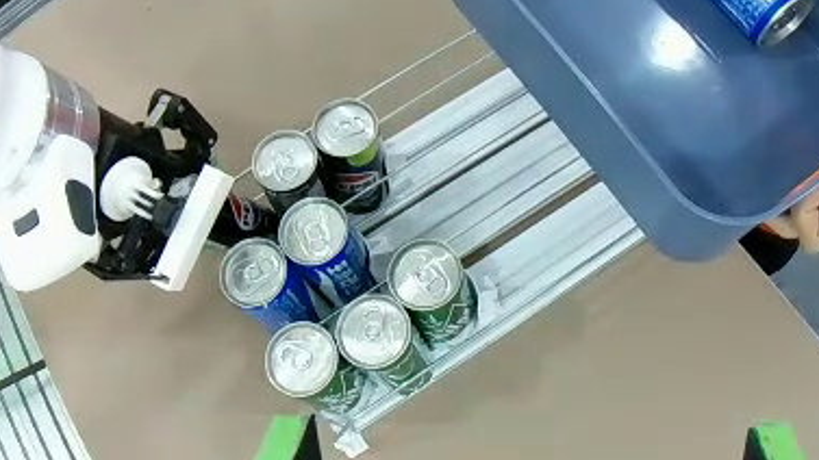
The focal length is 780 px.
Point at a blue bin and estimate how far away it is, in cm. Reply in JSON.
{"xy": [704, 131], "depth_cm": 49.1}
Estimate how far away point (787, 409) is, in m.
0.630
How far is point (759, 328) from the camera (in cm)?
65.5
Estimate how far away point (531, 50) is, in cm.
45.3
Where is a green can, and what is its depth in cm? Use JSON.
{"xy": [305, 363], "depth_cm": 51.1}
